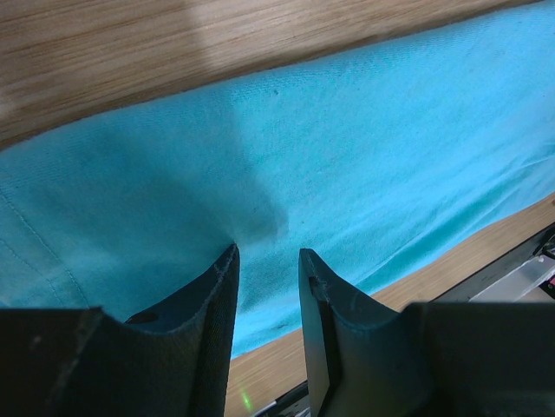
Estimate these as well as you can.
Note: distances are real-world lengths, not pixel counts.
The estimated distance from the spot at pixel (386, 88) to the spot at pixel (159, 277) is 12 centimetres.
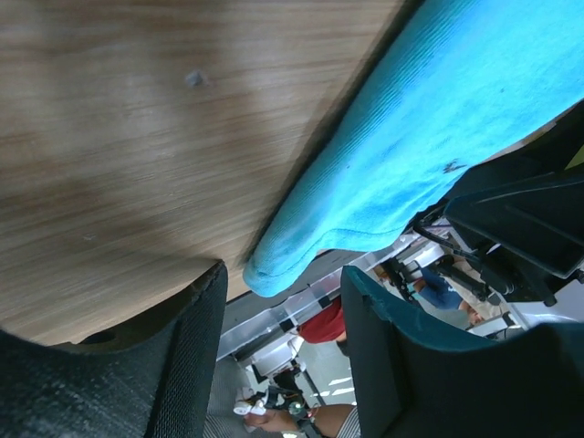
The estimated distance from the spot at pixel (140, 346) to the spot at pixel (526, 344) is 6 centimetres.
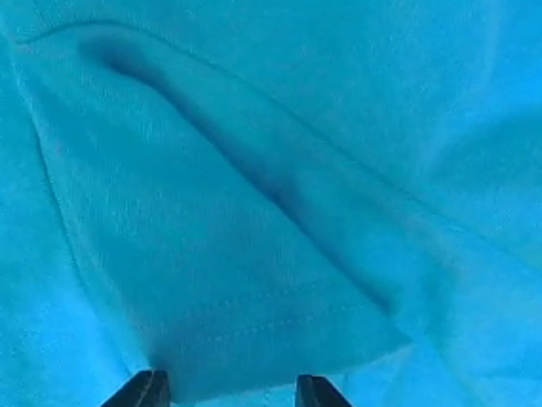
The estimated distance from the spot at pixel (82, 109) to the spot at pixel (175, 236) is 3 centimetres.
